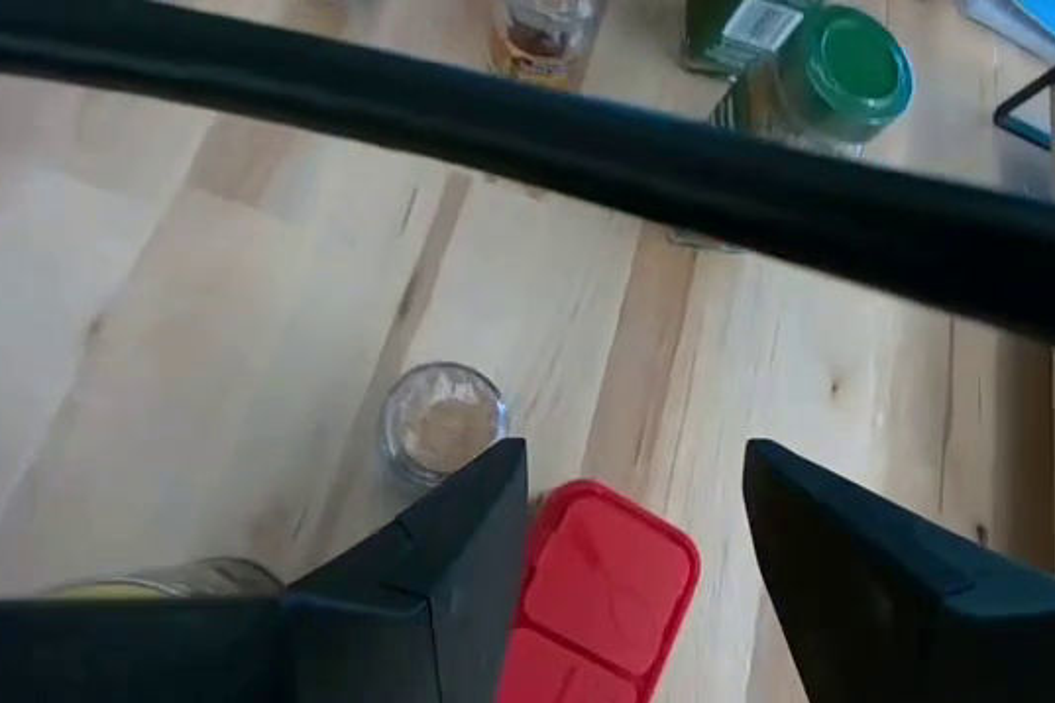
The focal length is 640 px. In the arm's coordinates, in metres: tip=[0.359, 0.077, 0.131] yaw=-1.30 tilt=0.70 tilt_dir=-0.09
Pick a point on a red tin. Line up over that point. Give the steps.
Red tin: at (594, 592)
Going straight down, the gripper lands at: (642, 464)
Error right in the picture ≈ 0.011 m, ignoring height (the point only appears left of the landing spot because of the viewpoint)
Error up in the picture ≈ -0.025 m
Picture right, in the arm's axes = (cos(yaw), sin(yaw)) = (cos(-1.30), sin(-1.30)) = (0.267, -0.964)
Picture up, in the arm's axes = (-sin(yaw), cos(yaw)) = (0.964, 0.267)
Move = error right × picture right + error up × picture up = 0.011 × (0.267, -0.964) + (-0.025) × (0.964, 0.267) = (-0.021, -0.017) m
Goal = tip + move = (0.359, 0.077) + (-0.021, -0.017) = (0.338, 0.060) m
Distance to move = √((-0.021)² + (-0.017)²) = 0.027 m
Lined up already (within 0.02 m)? 0.027 ≥ 0.02, so no
